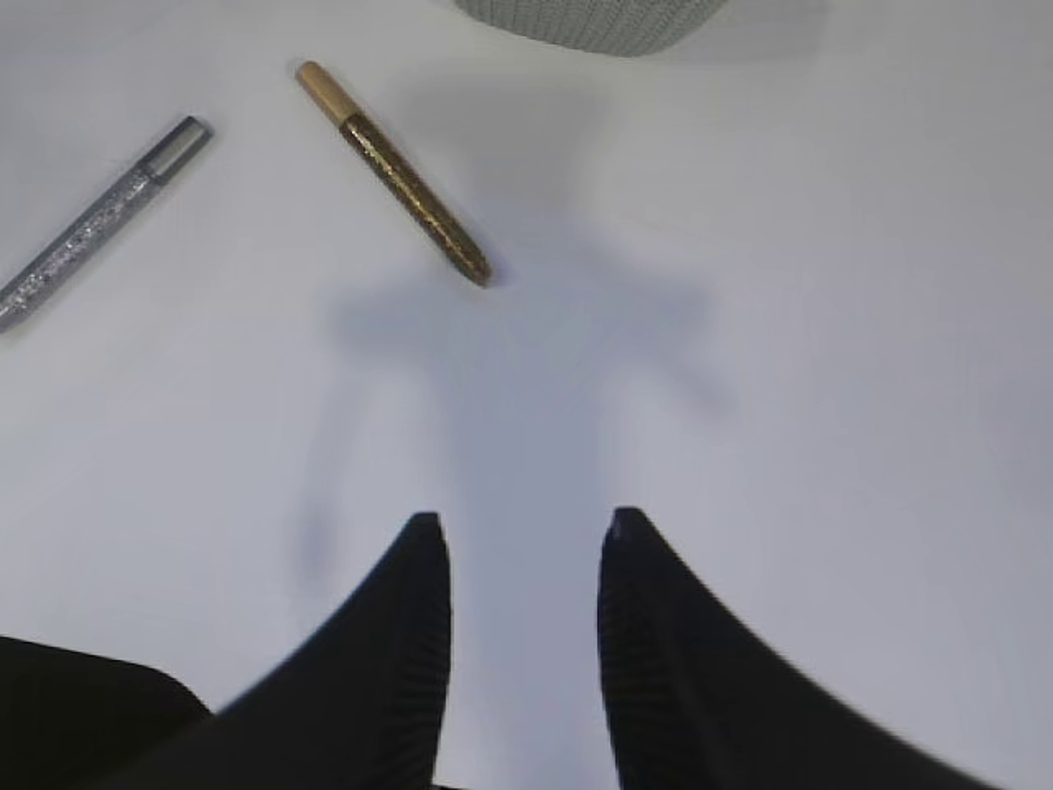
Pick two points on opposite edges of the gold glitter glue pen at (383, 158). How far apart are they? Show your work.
Real span ~ 12.9 cm
Endpoints: (302, 65), (487, 279)
Apparent span = sqrt((487 - 302)**2 + (279 - 65)**2) = 283 px
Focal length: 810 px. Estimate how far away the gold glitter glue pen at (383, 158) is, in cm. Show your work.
Distance = focal length * real span / apparent span = 810 * 12.9 / 283 = 36.9 cm
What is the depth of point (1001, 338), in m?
0.409
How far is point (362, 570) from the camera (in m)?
0.360
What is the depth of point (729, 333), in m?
0.392
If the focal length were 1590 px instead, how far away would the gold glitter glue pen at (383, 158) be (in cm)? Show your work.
Distance = focal length * real span / apparent span = 1590 * 12.9 / 283 = 72.5 cm
